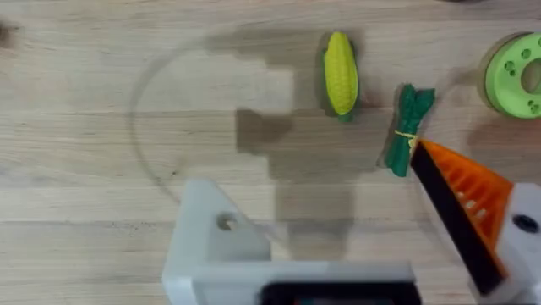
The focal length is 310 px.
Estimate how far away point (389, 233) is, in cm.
37.7
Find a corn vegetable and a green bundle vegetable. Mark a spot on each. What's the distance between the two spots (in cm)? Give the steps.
Corn vegetable: pixel (340, 71), depth ≈ 33.0 cm
Green bundle vegetable: pixel (407, 130), depth ≈ 35.3 cm
Difference across the image ≈ 10.3 cm
Depth difference = 35.3 − 33.0 = 2.3 cm
Straight-line distance = √(difference across the image² + depth difference²) = √(10.3² + 2.3²) = 10.6 cm
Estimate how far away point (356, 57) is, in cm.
36.1
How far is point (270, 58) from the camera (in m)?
0.363
